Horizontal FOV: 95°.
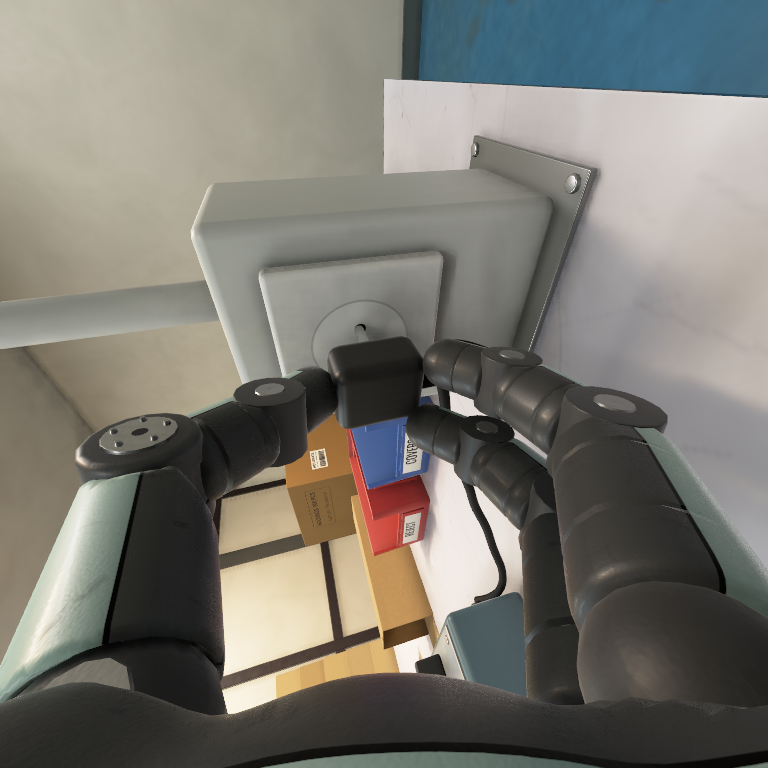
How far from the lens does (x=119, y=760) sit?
2.9 centimetres

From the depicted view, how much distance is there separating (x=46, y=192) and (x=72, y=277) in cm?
48.1

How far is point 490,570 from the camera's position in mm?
332

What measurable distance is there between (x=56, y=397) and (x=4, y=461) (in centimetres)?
64.5

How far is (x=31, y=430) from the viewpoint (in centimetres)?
228.6

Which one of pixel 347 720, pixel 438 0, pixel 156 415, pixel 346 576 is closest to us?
pixel 347 720

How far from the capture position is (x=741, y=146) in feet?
0.336

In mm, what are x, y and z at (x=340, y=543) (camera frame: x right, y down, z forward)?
(-432, 1584, 3479)

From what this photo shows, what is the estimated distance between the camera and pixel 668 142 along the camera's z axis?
0.121 meters

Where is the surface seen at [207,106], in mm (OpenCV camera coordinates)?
(-923, -1451, 1832)

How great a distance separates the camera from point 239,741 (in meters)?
0.028

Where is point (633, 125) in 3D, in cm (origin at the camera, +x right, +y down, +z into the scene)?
(9.4, -9.7, 13.1)

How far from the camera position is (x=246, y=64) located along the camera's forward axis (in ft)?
5.810

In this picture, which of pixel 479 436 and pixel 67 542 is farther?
pixel 479 436

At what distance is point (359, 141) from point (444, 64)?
61.4 cm

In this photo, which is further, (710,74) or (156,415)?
(710,74)

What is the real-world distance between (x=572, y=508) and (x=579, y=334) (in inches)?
5.32

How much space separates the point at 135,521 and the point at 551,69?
1542 mm

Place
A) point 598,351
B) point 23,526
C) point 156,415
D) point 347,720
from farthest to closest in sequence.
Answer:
point 23,526
point 598,351
point 156,415
point 347,720

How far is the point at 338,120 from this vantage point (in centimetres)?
201.8

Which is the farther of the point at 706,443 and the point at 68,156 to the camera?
the point at 68,156

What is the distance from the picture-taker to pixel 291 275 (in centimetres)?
14.8

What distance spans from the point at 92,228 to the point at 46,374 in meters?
1.200
